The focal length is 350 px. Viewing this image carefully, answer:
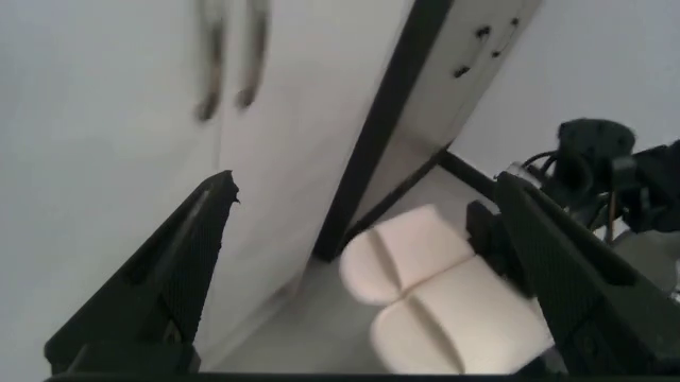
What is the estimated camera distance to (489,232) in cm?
35.3
